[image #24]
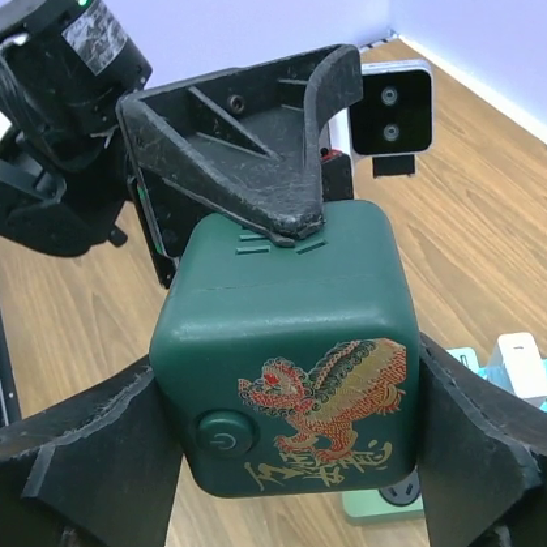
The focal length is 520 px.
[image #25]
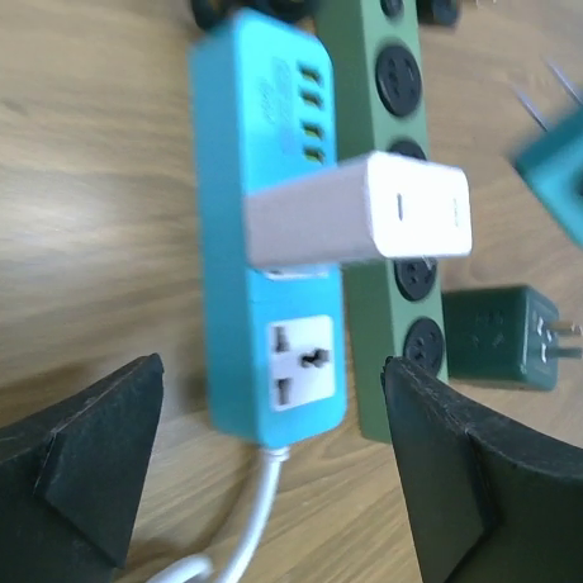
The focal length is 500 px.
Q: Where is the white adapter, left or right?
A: right
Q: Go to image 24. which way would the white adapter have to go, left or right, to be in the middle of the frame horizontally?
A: left
